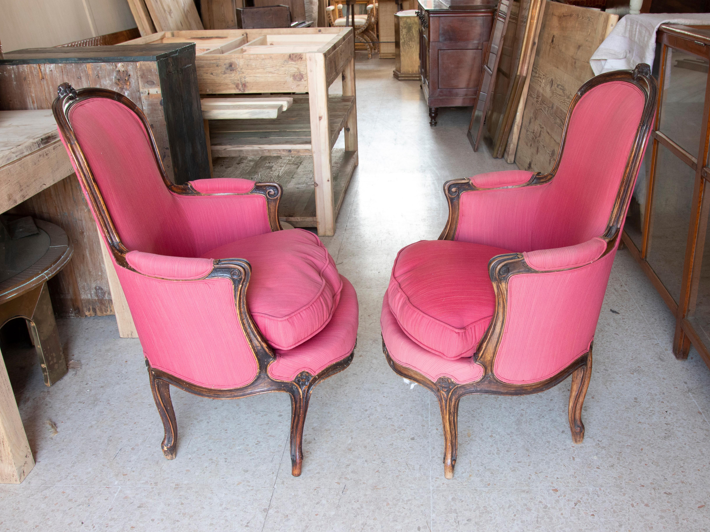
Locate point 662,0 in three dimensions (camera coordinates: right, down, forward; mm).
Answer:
(1702, -1473, 3111)

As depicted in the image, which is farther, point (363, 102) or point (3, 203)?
point (363, 102)

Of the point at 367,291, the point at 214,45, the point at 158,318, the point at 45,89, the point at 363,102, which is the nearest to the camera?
the point at 158,318

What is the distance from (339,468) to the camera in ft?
5.26

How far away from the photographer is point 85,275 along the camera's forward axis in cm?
233

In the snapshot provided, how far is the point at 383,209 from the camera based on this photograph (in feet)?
11.1

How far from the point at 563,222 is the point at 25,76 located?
1953 millimetres

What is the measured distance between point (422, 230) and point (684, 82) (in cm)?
144

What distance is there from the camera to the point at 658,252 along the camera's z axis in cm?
223

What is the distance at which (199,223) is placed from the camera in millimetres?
1857

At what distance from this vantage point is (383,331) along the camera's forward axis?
1654 millimetres

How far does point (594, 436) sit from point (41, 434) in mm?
1707

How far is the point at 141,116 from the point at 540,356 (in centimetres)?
133

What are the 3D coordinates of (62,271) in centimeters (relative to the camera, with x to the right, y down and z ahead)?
(-121, 2, 233)

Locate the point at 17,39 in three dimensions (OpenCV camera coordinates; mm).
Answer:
(-1744, -1172, 2903)

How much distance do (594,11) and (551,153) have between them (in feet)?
2.70

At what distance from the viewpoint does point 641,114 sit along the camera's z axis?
1.38 metres

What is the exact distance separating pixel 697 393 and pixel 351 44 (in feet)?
9.42

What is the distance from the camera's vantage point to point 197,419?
5.96 feet

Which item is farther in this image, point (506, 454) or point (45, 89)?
point (45, 89)

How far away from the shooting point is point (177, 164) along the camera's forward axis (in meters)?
2.30

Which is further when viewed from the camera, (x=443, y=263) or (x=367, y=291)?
(x=367, y=291)

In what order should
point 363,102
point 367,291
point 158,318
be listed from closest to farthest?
point 158,318
point 367,291
point 363,102
